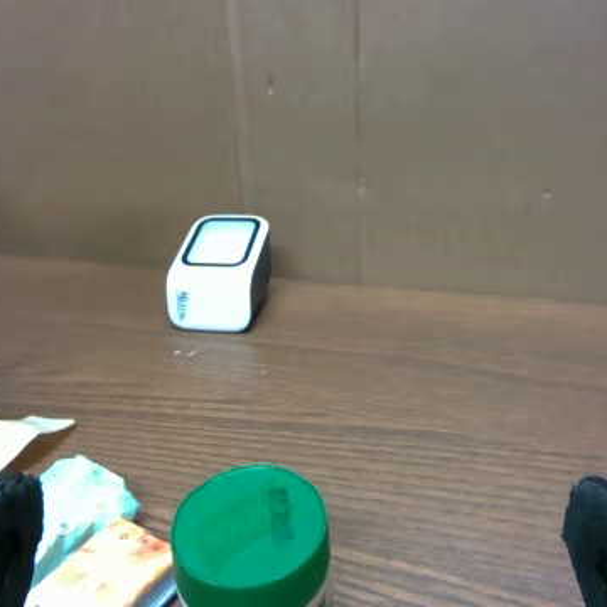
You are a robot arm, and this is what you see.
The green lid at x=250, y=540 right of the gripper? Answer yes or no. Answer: no
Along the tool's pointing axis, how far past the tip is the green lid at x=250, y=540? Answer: Estimated 8.8 centimeters.
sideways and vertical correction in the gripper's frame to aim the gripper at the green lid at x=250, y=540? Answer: Move 2.3 centimeters to the left and 10.8 centimeters down.
